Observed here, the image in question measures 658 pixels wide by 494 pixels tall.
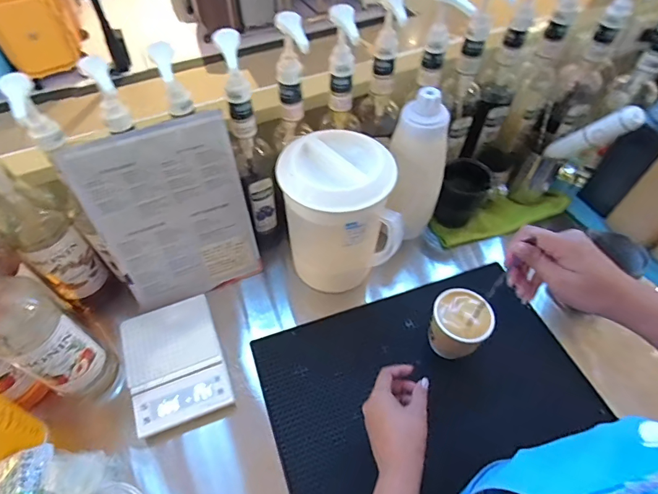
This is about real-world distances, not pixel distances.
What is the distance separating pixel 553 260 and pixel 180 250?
490 millimetres

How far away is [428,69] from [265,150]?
0.275 meters

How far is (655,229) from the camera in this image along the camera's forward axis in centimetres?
71.0

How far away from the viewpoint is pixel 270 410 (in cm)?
57.6

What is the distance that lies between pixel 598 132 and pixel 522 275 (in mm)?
336

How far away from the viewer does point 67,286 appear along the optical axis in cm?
60.6

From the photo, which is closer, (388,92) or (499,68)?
(388,92)

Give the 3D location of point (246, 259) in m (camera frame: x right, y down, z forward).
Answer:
(-0.141, 0.020, 0.678)

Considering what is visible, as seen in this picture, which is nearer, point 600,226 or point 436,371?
point 436,371

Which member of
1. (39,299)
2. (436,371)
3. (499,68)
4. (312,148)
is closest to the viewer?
(39,299)

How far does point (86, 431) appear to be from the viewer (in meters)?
0.611

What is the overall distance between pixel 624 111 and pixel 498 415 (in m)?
0.472

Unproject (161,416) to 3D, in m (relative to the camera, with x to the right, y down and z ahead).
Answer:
(-0.231, 0.232, 0.546)

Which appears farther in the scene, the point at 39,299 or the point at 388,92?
the point at 388,92

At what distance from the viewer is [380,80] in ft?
2.011

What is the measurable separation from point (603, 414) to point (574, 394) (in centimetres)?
3.8

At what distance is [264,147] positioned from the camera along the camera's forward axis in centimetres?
60.4

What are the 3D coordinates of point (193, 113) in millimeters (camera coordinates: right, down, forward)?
(-173, -170, 509)

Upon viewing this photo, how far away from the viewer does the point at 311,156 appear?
0.555 m

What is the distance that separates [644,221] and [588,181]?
0.468 feet

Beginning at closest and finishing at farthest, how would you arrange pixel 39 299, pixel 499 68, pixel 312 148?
pixel 39 299, pixel 312 148, pixel 499 68

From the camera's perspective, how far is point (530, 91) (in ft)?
2.527

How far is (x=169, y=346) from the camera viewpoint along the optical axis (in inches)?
23.38
